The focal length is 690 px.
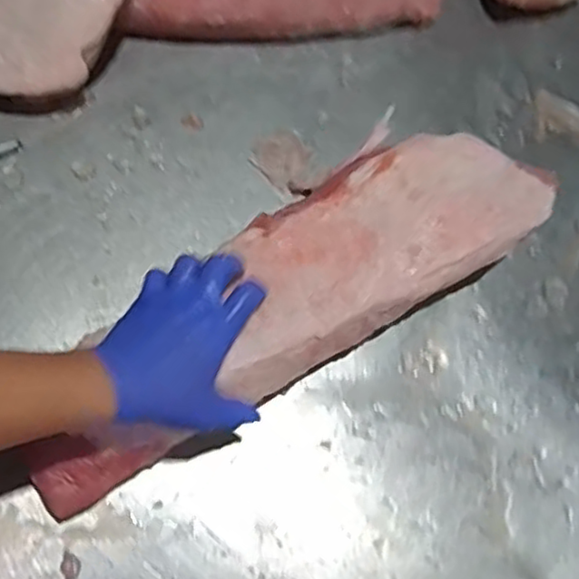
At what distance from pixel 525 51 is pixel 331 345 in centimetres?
40.6

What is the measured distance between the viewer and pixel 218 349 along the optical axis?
1.669 ft

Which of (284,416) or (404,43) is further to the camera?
(404,43)

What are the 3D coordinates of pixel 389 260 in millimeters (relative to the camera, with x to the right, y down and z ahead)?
(81, -23, 597)

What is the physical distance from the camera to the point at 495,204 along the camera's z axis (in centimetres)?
62.7

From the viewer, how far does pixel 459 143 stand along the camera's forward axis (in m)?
0.657

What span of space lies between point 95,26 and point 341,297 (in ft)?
1.099

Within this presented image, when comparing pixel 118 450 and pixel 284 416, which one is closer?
pixel 118 450

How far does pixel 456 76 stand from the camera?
0.756m

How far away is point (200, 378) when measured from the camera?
499 millimetres

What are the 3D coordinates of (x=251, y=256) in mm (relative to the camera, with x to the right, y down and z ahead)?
(-33, -26, 581)

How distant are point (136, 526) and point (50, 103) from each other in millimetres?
420

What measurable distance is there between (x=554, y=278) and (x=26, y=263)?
0.496m

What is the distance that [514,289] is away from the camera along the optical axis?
0.682 m

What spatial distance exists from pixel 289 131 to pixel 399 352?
241 mm

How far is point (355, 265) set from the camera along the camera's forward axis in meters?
0.593

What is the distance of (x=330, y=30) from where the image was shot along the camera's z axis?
2.432ft

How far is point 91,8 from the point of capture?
0.629 meters

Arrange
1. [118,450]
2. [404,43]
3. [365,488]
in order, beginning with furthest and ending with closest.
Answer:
1. [404,43]
2. [365,488]
3. [118,450]

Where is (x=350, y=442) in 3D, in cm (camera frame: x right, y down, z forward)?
(5.3, 13.7, 61.4)

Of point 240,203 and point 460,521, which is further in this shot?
point 240,203

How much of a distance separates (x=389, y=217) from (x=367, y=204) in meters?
0.022

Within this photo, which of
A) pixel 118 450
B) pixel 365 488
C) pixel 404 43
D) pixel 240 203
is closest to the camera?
pixel 118 450
